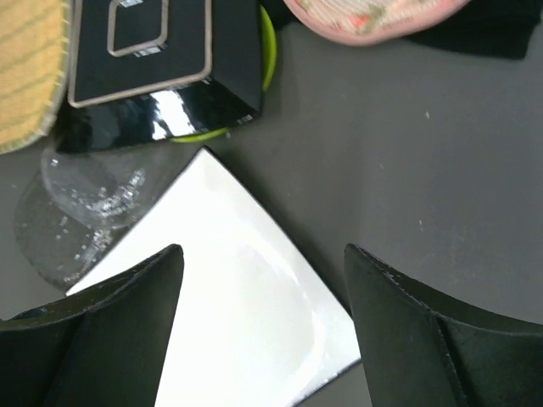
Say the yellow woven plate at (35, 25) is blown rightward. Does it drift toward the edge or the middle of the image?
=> the middle
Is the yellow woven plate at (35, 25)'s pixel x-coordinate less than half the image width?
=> yes
